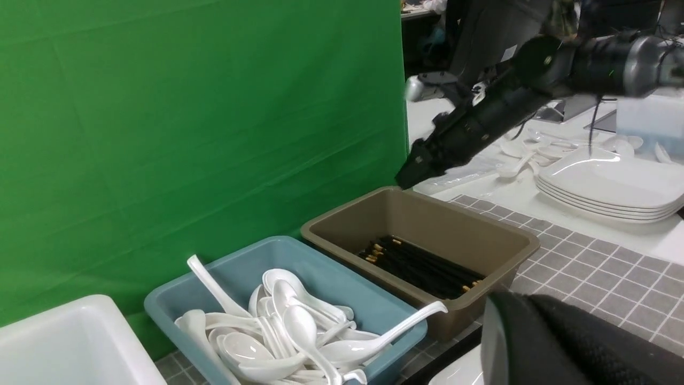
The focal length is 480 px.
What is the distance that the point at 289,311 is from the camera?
23.56 inches

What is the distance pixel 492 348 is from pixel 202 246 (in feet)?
1.973

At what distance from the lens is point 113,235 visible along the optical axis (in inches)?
22.75

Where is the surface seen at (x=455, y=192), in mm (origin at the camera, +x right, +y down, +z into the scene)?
(240, -12, 1041)

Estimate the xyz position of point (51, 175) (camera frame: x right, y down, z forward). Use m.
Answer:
(-0.311, -0.024, 0.515)

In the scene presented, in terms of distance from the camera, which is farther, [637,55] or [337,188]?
[337,188]

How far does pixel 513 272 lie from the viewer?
2.189 ft

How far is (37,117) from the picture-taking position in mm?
490

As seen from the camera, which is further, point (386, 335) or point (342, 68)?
point (342, 68)

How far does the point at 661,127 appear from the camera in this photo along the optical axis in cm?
117.5

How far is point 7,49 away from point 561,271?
772 mm

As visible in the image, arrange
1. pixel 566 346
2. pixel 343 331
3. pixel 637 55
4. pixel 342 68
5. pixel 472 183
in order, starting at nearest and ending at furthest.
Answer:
pixel 566 346 → pixel 637 55 → pixel 343 331 → pixel 342 68 → pixel 472 183

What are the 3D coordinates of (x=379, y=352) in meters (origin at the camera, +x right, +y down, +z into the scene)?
(0.040, 0.173, 0.544)

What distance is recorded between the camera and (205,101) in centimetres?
60.6

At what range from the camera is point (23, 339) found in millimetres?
487

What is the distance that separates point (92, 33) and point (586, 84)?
19.73 inches

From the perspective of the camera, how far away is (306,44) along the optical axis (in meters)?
0.683

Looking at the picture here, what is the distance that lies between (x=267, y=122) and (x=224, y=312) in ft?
0.887

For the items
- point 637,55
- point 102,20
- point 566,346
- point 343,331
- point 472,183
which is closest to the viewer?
point 566,346

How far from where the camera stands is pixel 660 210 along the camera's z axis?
861 mm

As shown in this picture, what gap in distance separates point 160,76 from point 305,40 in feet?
0.703

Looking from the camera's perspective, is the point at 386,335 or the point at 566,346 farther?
the point at 386,335

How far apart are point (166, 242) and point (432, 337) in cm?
37.0
